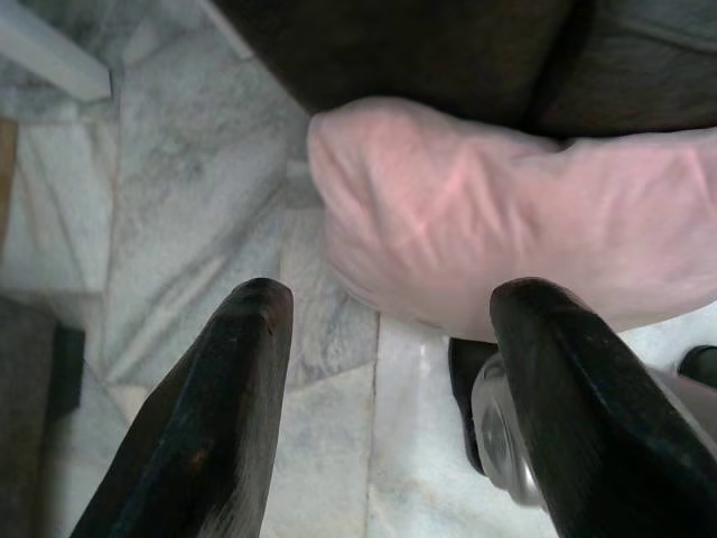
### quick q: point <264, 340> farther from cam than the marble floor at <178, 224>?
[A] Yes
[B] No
B

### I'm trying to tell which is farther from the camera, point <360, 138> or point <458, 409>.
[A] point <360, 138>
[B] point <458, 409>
B

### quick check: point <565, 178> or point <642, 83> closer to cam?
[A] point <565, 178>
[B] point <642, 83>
B

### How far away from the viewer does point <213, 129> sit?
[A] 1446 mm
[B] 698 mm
B

